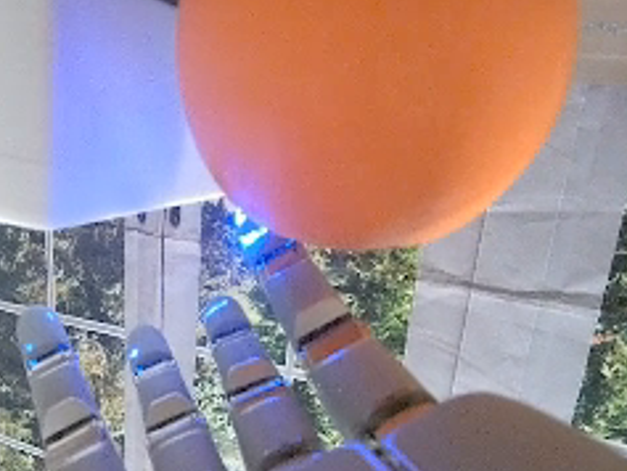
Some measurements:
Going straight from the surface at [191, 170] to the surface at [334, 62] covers 12.9 cm.
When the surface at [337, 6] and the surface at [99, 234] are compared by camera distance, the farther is the surface at [99, 234].
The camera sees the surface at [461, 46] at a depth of 10.6 cm.
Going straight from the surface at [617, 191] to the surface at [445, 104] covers 51.0 cm.
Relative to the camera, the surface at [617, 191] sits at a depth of 56.8 cm.
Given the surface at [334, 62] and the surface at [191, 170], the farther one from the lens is the surface at [191, 170].
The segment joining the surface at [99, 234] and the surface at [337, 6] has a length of 64.3 cm.
